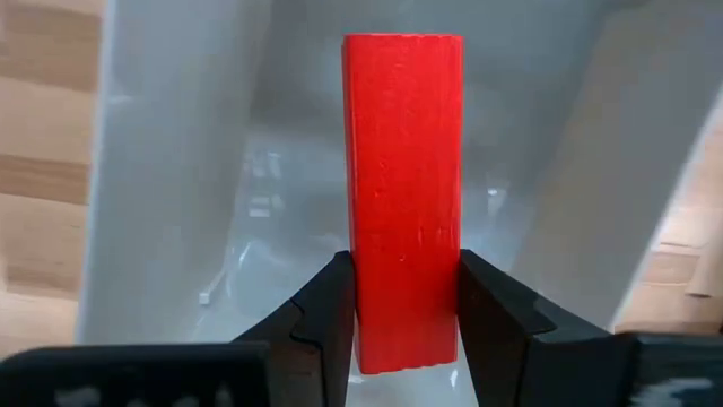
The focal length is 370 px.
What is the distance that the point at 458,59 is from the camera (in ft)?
0.297

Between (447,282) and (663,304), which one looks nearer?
(447,282)

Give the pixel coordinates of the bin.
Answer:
(170,170)

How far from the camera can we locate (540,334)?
6.1 cm

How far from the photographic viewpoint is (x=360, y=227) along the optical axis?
9.4 cm

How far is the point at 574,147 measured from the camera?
15.3cm

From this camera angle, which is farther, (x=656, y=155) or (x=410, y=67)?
(x=656, y=155)

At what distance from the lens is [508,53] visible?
14.3cm

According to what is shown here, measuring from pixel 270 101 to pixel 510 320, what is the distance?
4.51 inches

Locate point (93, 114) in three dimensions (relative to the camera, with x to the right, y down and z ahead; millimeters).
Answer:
(-105, -34, 138)

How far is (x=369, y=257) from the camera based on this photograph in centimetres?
9.6

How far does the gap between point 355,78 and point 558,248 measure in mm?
112

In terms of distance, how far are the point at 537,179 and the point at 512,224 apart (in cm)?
2.2

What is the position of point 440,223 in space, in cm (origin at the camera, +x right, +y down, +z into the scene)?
(1.9, 0.5, 9.6)

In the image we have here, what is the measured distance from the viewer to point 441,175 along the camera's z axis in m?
0.095

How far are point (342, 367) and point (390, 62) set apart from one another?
0.073 meters

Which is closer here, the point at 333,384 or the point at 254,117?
the point at 333,384

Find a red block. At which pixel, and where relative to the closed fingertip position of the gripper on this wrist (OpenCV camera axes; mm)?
[402,170], offset (-2, -27, -16)

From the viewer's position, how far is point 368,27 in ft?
0.447
